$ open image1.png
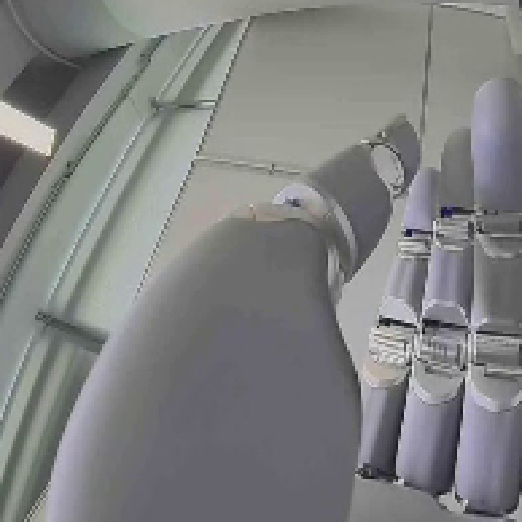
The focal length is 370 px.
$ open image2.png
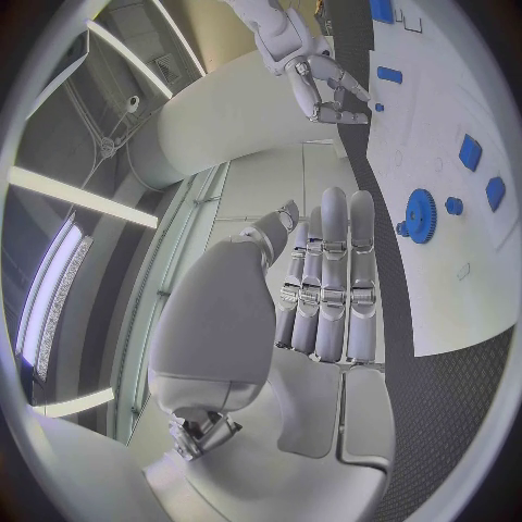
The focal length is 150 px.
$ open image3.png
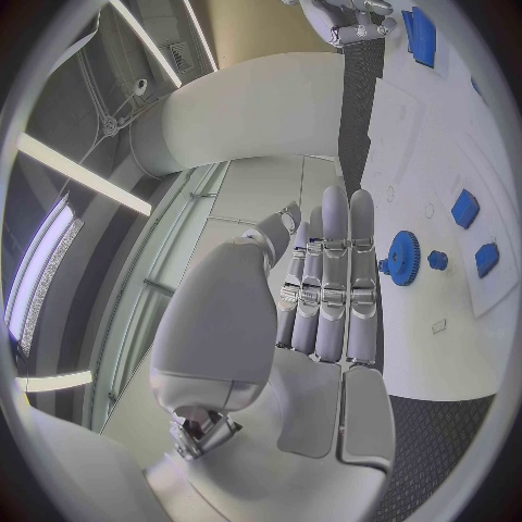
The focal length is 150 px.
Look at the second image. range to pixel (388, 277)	0.26 meters.
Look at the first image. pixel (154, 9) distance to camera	1.48 meters.
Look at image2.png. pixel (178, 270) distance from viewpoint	1.55 meters.
